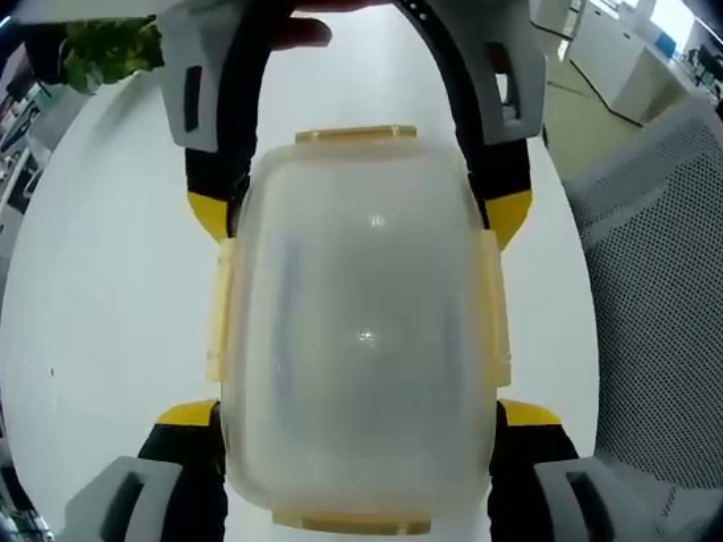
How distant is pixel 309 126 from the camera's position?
0.236 m

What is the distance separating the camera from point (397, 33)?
0.974ft

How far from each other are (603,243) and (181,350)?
1.179ft

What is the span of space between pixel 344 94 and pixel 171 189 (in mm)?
204

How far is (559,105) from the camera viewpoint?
4.296 feet

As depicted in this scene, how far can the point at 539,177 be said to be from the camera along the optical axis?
199 millimetres

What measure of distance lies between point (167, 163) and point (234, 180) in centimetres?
24.2

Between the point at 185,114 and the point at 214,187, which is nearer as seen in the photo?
the point at 185,114

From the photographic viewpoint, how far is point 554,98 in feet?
4.372

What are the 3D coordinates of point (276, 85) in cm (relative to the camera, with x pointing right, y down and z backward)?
(-10.2, -22.0, -26.8)

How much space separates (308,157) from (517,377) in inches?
7.39

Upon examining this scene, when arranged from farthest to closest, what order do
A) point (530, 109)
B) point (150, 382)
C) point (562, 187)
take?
point (562, 187), point (150, 382), point (530, 109)

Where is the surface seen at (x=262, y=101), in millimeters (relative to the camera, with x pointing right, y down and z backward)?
(-113, -191, -260)

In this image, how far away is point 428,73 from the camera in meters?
0.254

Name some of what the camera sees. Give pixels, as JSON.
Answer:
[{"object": "green plant", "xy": [110, 46]}, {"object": "white round table", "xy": [102, 298]}, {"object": "grey mesh chair", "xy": [677, 298]}, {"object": "clear plastic container", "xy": [360, 337]}]

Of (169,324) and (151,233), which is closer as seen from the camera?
(169,324)

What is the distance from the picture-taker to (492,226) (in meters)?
0.103

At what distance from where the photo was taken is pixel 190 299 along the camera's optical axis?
19.0 cm
